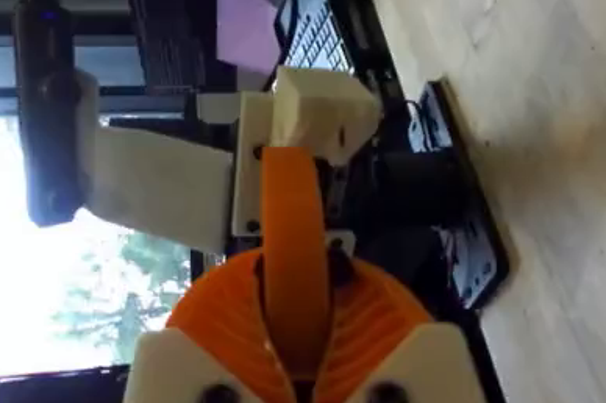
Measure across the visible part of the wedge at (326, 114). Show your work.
Physical size: about 4.1 cm
Edges: (321, 157), (332, 73)
Apparent size = sqrt((332 - 321)^2 + (157 - 73)^2) = 85 px
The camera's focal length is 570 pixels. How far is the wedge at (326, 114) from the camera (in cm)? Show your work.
Depth = focal length * physical size / apparent size = 570 * 4.1 / 85 = 27.5 cm
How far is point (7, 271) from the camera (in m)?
2.796
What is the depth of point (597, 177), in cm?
31.5
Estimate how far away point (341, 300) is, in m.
0.176
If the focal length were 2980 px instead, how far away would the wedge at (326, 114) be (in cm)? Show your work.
Depth = focal length * physical size / apparent size = 2980 * 4.1 / 85 = 143.7 cm
